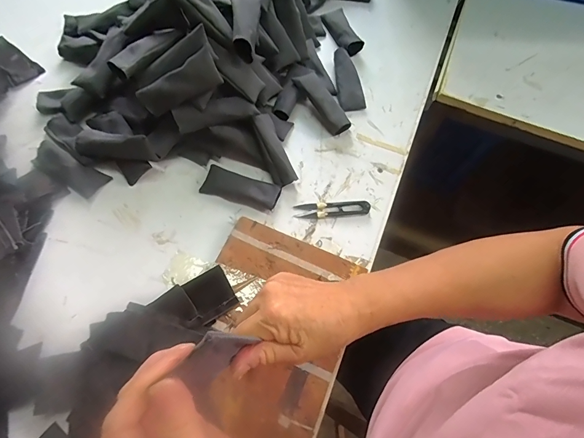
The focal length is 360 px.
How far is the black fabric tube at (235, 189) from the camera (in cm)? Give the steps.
Endpoints: (205, 177), (277, 201)
True size ≈ 10.1 cm
Apparent size = √((277 - 205)² + (201 - 177)²) = 76 px
Distance from the camera = focal length · true size / apparent size = 360 · 10.1 / 76 = 47.8 cm
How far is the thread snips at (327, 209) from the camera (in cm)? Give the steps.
Endpoints: (294, 214), (370, 208)
True size ≈ 10.3 cm
Apparent size = √((370 - 294)² + (214 - 208)²) = 76 px
Distance from the camera = focal length · true size / apparent size = 360 · 10.3 / 76 = 48.8 cm
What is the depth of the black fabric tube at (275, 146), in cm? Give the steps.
Endpoints: (256, 115), (288, 184)
True size ≈ 10.3 cm
Apparent size = √((288 - 256)² + (184 - 115)²) = 76 px
Distance from the camera = focal length · true size / apparent size = 360 · 10.3 / 76 = 48.8 cm
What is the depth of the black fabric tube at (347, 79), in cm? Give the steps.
Endpoints: (338, 47), (354, 111)
True size ≈ 10.3 cm
Apparent size = √((354 - 338)² + (111 - 47)²) = 66 px
Distance from the camera = focal length · true size / apparent size = 360 · 10.3 / 66 = 56.2 cm
